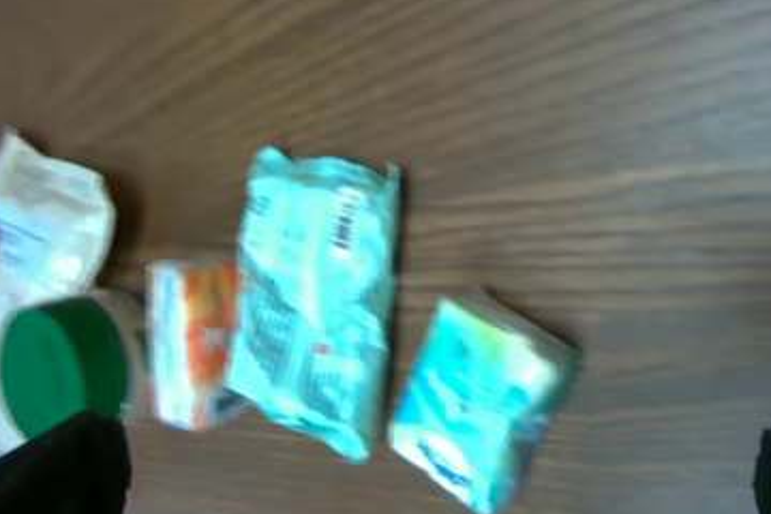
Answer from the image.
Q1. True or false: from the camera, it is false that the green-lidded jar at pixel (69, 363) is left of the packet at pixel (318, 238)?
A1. False.

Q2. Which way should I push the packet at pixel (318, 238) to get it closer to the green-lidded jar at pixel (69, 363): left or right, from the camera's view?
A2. Left.

